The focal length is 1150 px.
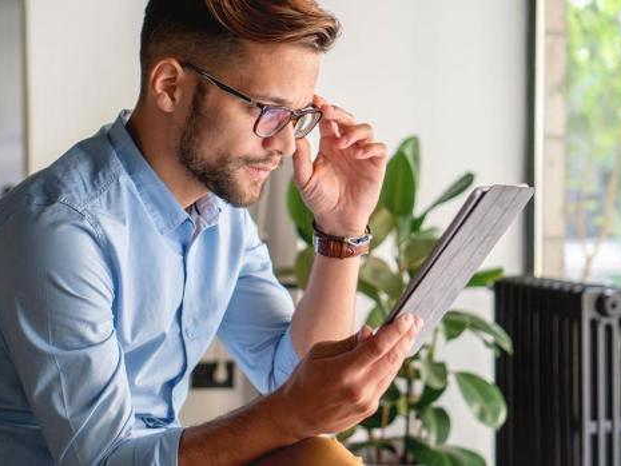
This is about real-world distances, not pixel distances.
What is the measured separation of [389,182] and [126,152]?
169 cm

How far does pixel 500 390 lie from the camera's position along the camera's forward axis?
3.59m

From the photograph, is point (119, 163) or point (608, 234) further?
point (608, 234)

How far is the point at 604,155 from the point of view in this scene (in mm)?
3728

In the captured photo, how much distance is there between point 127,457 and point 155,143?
18.2 inches

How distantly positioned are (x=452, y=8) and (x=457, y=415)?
1.34 metres

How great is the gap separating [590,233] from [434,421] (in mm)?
935

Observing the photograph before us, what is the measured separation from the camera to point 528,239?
12.7ft

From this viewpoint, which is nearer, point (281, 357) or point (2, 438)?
point (2, 438)

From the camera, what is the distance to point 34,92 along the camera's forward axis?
346 centimetres

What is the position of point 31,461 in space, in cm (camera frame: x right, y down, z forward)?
(-37, 30, 151)

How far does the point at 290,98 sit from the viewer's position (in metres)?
1.55

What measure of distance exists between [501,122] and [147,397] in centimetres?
241

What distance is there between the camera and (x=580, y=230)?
12.4 ft

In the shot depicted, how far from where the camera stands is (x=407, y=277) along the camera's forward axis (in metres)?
3.50

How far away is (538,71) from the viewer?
3764 mm

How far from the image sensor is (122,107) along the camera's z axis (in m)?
3.52

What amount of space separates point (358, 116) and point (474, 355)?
88cm

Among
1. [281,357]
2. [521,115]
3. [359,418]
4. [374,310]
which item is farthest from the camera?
[521,115]

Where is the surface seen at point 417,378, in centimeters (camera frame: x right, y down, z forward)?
(31, 42, 330)

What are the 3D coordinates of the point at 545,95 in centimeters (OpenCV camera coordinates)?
(77, -45, 378)

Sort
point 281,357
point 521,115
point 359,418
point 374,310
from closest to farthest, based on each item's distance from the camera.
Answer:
point 359,418 < point 281,357 < point 374,310 < point 521,115

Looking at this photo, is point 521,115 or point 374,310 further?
point 521,115
